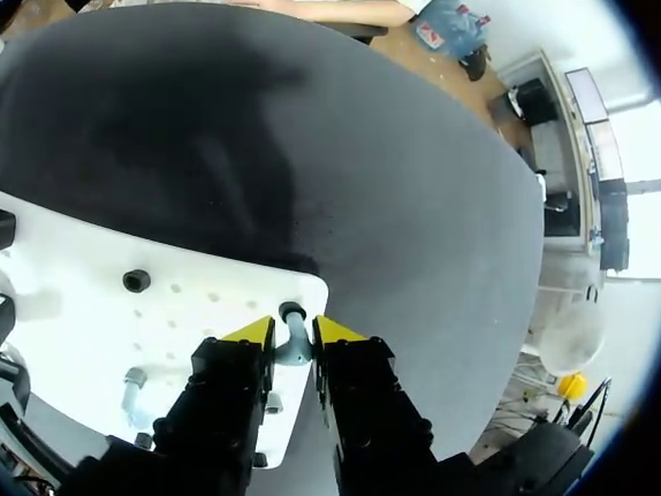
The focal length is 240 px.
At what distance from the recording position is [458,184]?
0.610 feet

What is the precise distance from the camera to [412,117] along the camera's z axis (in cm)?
16.5

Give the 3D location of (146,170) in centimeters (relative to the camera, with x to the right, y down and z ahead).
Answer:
(-9.8, -4.1, 9.9)

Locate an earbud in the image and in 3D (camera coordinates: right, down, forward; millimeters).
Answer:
[289,323], at (-17, 33, 100)

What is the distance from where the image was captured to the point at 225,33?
0.107 meters

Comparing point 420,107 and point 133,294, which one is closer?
point 133,294

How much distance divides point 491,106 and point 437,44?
73.9 cm

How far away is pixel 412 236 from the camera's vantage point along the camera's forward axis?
165mm

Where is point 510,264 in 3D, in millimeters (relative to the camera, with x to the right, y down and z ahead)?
(217, 23, 233)

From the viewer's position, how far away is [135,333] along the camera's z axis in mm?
93

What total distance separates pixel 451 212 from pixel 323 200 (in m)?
0.113

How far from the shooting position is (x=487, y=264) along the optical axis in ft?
0.682

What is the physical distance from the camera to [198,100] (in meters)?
0.107

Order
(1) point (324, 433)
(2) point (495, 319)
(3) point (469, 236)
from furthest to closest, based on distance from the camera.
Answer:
(2) point (495, 319), (3) point (469, 236), (1) point (324, 433)

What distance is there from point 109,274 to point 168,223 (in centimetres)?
4.4

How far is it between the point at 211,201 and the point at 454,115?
222 millimetres

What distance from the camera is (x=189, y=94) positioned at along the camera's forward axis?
0.342ft

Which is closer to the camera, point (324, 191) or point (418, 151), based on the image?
point (324, 191)
